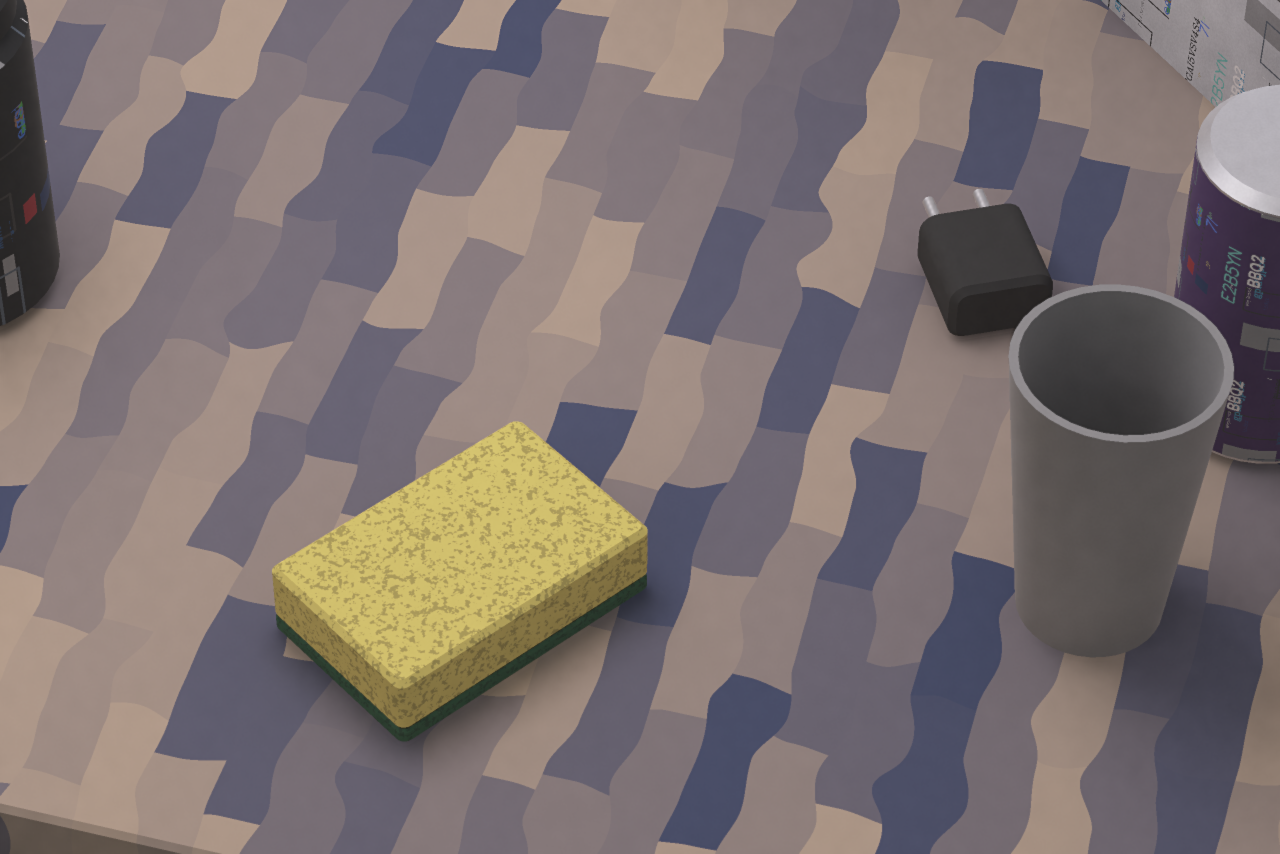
Compared with the spot at (1176, 118), is the sponge at (460, 579) closer to the camera?
a) Yes
b) No
a

Could you estimate how far the plug at (982, 266) is from the camera?
a) 4.5 feet
b) 9.0 feet
a

Tell me how far into the scene the cup at (1104, 486) sits, measured from the camera.
a) 2.3 feet
b) 1.3 feet
c) 4.0 feet
c

distance camera the spot at (649, 354)
a) 2.7 feet
b) 4.6 feet
b

